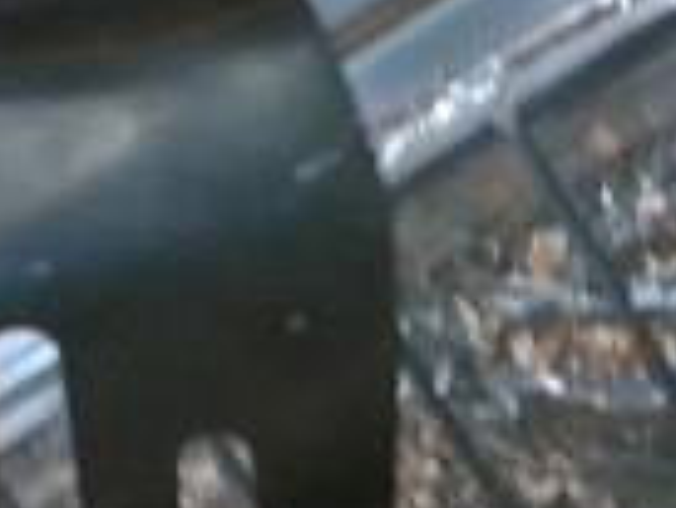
the spot at pixel (560, 451) z distance from camera: 20.0 centimetres
sensor-to-spot at pixel (436, 268) distance: 19.2 centimetres
3D distance between the spot at pixel (550, 298) and the spot at pixel (560, 155): 1.9 centimetres
the spot at pixel (545, 12) distance from viewpoint: 17.1 centimetres
the spot at pixel (560, 451) to the spot at pixel (436, 268) straight line: 3.0 centimetres
